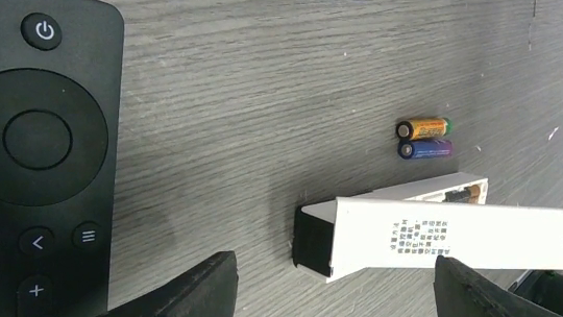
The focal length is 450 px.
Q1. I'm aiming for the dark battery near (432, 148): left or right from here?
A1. right

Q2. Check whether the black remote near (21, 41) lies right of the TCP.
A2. nope

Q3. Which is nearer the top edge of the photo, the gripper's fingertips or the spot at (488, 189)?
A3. the spot at (488, 189)

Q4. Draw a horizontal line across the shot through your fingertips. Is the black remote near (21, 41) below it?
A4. nope

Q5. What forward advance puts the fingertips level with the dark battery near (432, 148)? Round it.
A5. 10 cm

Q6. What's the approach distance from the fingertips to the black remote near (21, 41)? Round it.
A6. 1 cm

